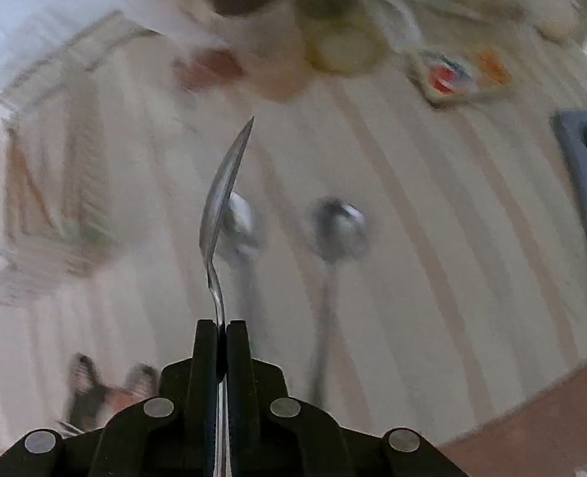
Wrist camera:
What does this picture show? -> It shows a black gripper holding a shiny metal spoon edge-on over a pale striped cloth, with other spoons and some blurry items below.
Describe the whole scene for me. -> A dark gripper at the bottom of the view holds a metal spoon upright in the frame, seen from its side. Below it, out of focus, two more spoons lie on a light cloth with brownish stripes and a grey pattern. Around them are a clear container on the left, some jar-like items at the top and a small colourful packet or box towards the upper right.
The point at (105, 389) is how far from the camera, in centimetres? No need to be exact. -> 26
Need depth of point (61, 57) from the camera. [centimetres] No need to be exact. -> 34
Please determine how far apart point (61, 57) and the point at (105, 389) are. [centimetres] No need to be exact. -> 36
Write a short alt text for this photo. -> A gripper holds a metal spoon above a striped cloth where more spoons are lying.
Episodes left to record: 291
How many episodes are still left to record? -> There are 291 episodes left to record.
